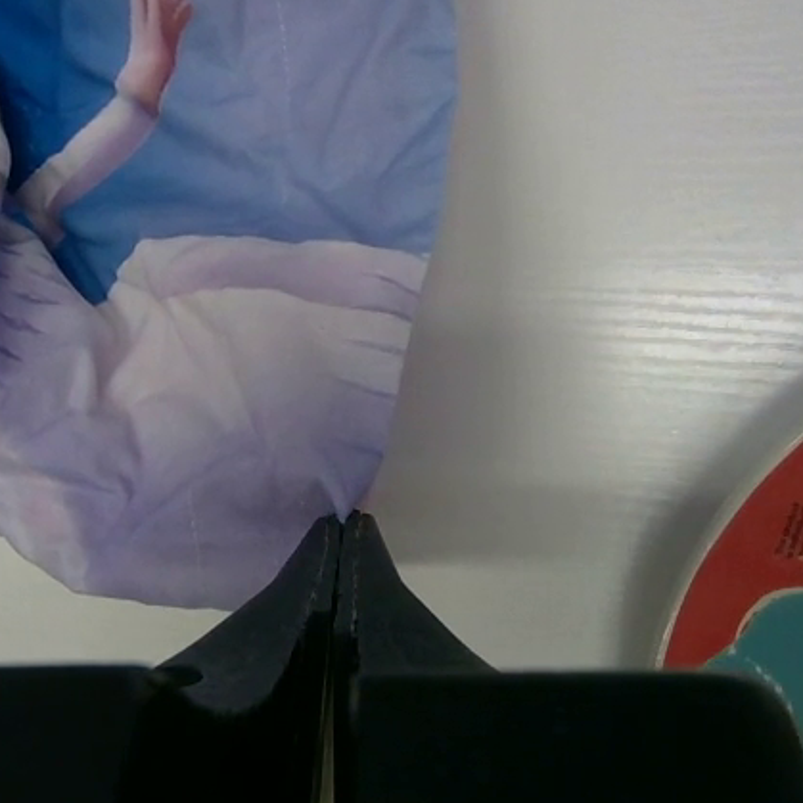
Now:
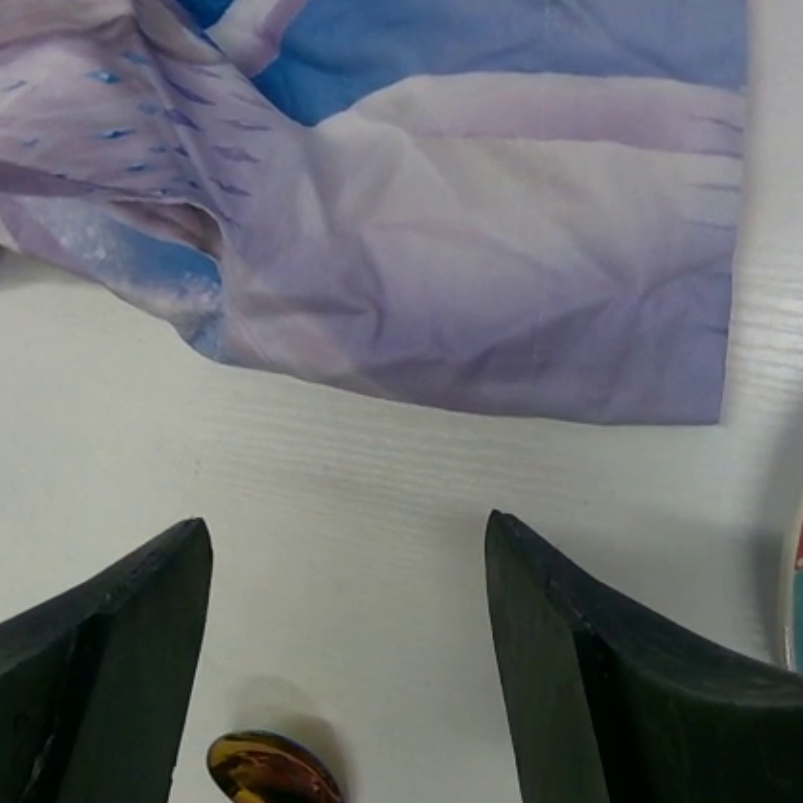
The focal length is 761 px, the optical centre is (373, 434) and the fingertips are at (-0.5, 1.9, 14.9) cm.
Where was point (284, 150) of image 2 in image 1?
[67, 322]
